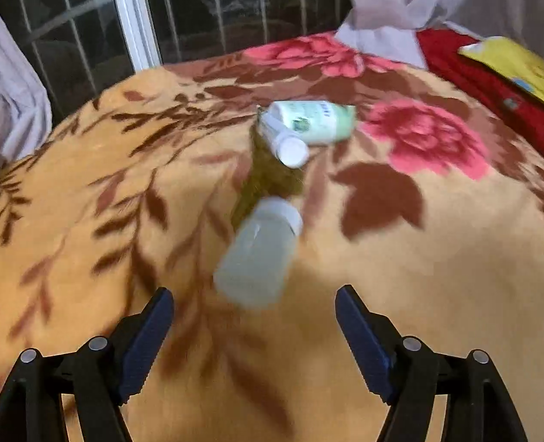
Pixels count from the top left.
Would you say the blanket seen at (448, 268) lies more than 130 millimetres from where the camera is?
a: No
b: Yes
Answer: b
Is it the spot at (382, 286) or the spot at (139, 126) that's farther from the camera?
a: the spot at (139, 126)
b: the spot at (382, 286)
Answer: a
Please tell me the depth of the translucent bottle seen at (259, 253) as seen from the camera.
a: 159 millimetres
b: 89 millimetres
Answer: a
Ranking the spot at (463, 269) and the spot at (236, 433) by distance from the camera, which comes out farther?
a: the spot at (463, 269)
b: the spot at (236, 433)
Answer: a
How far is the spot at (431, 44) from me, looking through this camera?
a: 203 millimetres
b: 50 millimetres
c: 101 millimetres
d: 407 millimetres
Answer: d
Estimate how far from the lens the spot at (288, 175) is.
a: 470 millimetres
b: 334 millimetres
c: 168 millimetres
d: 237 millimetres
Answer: d
